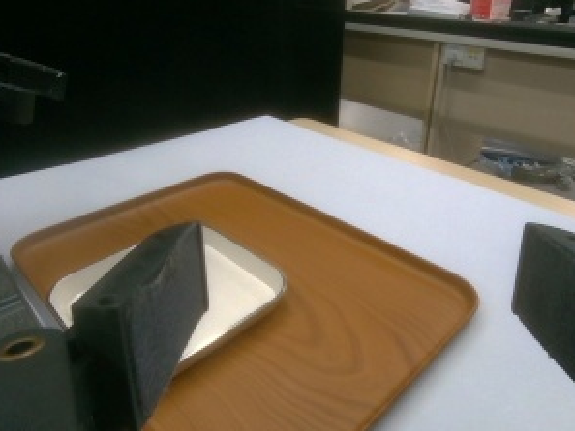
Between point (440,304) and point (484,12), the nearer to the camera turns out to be point (440,304).
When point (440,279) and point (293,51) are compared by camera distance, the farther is point (293,51).
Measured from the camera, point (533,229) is 8.9 centimetres away.
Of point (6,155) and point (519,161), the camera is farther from point (519,161).
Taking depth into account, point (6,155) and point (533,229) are 88.0 centimetres apart.
